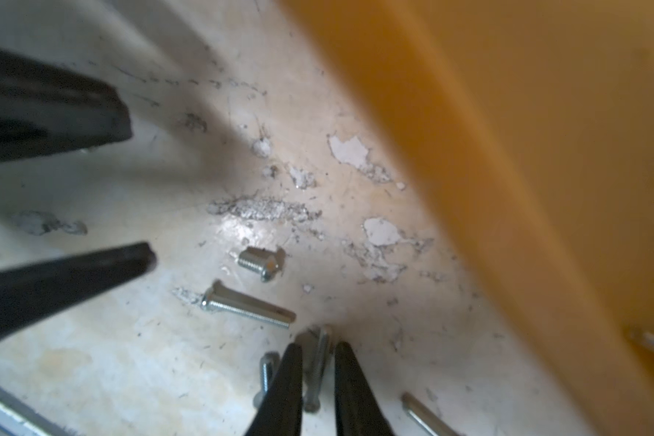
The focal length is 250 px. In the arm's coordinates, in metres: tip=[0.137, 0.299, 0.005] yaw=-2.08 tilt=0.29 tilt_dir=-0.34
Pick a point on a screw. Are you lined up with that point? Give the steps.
Screw: at (223, 298)
Going straight down, the gripper lands at: (305, 358)
Offset right in the image ≈ -0.030 m
Offset up in the image ≈ 0.025 m
Image right, in the arm's axes = (cos(yaw), sin(yaw)) = (cos(-2.08), sin(-2.08)) = (-0.487, -0.873)
Image up, in the arm's axes = (-sin(yaw), cos(yaw)) = (0.873, -0.487)
Move = offset right × image right + offset up × image up = -0.030 × (-0.487, -0.873) + 0.025 × (0.873, -0.487) = (0.036, 0.014) m
Target = tip + move = (0.137, 0.299) + (0.036, 0.014) = (0.173, 0.313) m
Length of the move = √(0.036² + 0.014²) = 0.039 m
Lined up (within 0.02 m)? 0.039 ≥ 0.02, so no
